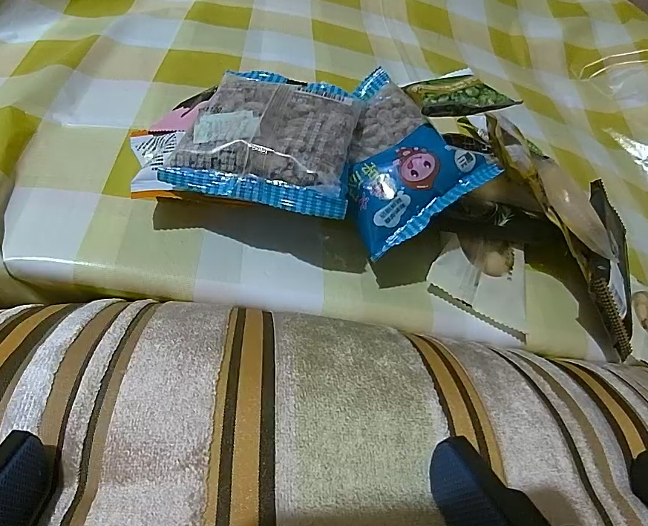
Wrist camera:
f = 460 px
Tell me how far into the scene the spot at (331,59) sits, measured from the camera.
approx. 35.0 cm
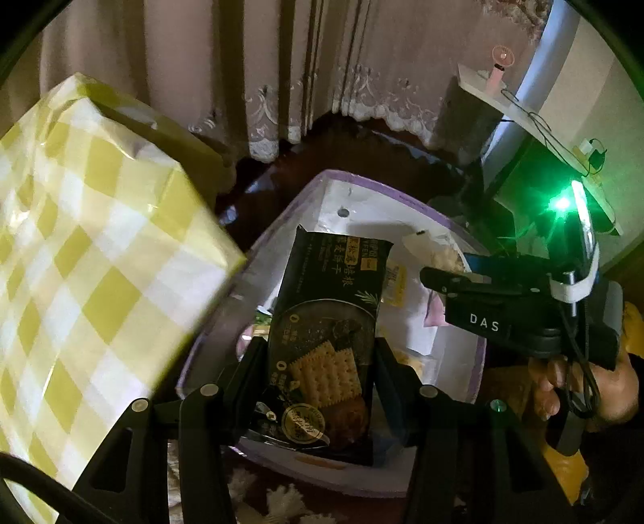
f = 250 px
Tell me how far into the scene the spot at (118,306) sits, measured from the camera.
approx. 15.9 cm
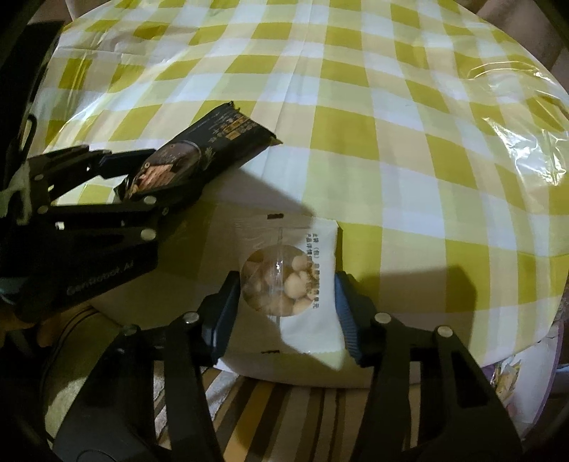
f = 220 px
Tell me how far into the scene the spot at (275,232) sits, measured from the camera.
approx. 12.3 cm
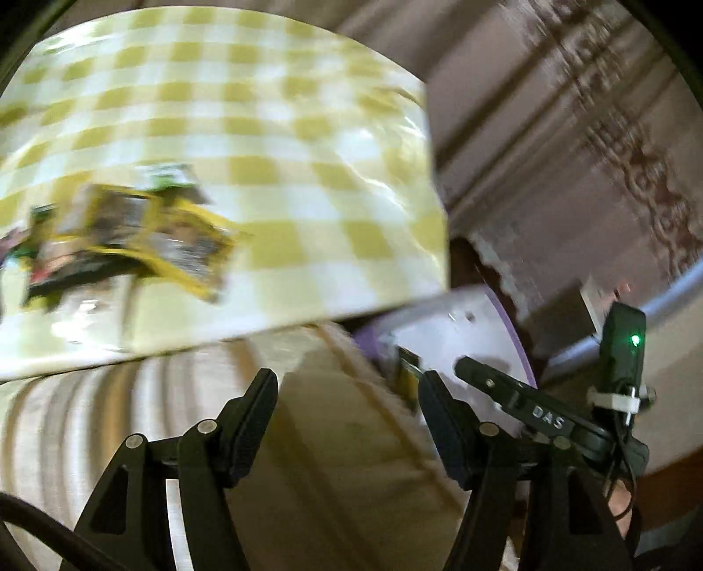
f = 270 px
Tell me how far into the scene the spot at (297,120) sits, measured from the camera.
approx. 35.3 cm
